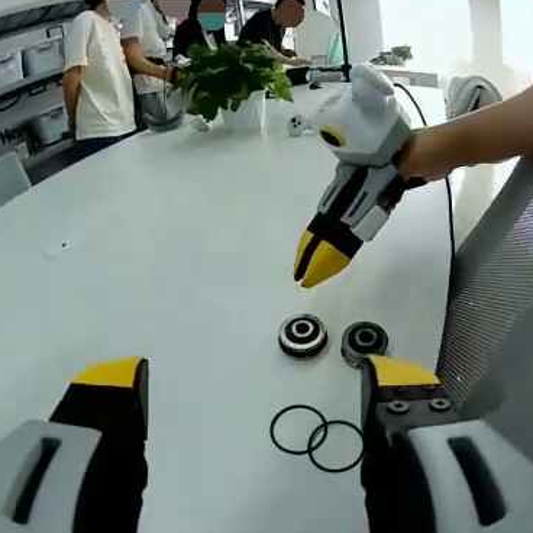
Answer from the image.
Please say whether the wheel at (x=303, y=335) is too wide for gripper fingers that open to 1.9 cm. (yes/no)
yes
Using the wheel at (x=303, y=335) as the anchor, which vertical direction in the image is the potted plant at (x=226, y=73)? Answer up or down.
up
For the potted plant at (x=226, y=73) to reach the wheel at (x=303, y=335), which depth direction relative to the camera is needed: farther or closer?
closer
